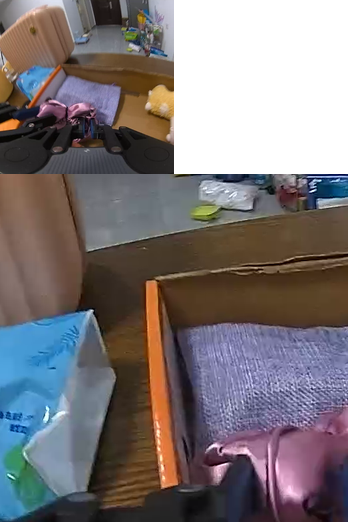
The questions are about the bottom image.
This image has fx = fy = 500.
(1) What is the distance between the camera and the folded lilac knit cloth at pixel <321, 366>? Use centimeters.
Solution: 22.9
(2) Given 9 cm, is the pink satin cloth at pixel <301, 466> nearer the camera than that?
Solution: no
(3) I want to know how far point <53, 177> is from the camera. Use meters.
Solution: 0.276
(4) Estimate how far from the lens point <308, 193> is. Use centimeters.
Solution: 174.7
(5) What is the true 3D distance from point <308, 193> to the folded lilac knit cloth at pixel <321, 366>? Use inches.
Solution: 66.1
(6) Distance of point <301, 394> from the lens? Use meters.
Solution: 0.217
